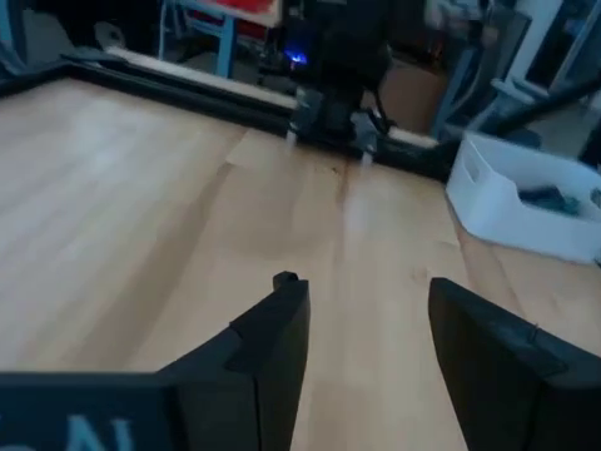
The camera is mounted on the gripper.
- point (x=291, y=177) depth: 480 millimeters
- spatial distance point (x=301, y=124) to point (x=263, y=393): 526 millimeters
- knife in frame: 0
